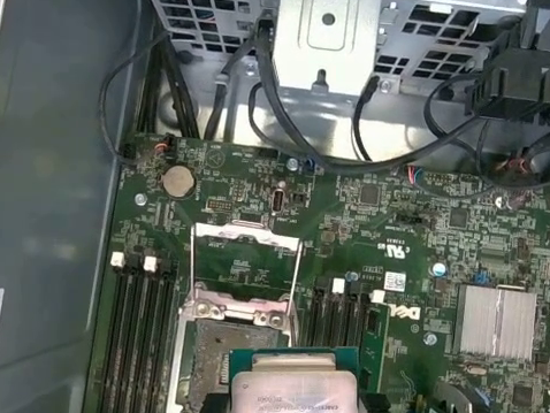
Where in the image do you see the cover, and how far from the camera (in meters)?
(249, 230), 0.244 meters

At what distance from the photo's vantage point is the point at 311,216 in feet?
0.964

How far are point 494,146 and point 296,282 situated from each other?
0.531 ft

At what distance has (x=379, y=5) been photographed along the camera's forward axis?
0.226 meters

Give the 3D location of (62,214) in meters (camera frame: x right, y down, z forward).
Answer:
(-0.109, 0.004, 0.233)

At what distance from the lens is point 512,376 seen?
0.917 ft

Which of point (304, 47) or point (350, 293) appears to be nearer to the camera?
point (304, 47)

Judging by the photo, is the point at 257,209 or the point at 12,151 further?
the point at 257,209

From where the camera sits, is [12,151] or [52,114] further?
[52,114]

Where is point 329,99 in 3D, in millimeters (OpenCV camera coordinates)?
(37, -73, 318)

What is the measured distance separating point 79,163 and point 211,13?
0.114m

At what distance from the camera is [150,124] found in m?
0.315

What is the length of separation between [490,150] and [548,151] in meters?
0.035

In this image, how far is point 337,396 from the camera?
14.9 centimetres

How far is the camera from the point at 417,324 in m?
0.284

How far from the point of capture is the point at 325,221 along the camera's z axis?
0.293 meters

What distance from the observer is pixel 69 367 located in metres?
0.259

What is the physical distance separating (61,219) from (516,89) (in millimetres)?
236
